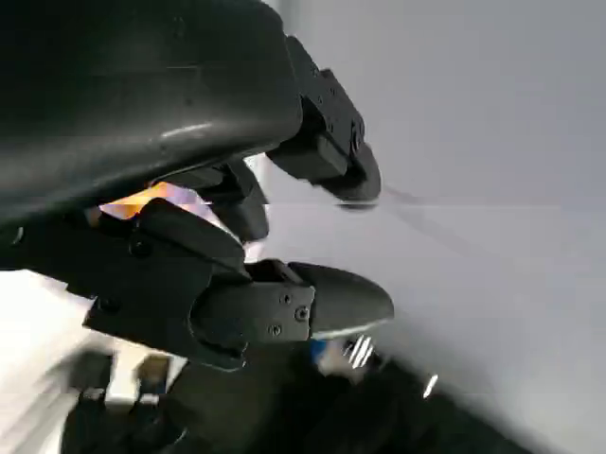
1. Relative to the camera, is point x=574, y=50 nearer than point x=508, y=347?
Yes.
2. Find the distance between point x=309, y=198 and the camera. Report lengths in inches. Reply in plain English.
Seen from the camera, point x=309, y=198 lies at a depth of 24.8 inches.
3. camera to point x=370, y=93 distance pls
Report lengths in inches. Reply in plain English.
Point x=370, y=93 has a depth from the camera of 19.3 inches.
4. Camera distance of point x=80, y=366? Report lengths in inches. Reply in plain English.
The distance from the camera to point x=80, y=366 is 14.0 inches.
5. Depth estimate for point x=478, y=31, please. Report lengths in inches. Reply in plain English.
From the lens, point x=478, y=31 is about 15.8 inches away.
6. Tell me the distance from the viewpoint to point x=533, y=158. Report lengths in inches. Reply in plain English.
From where the picture was taken, point x=533, y=158 is about 17.5 inches away.
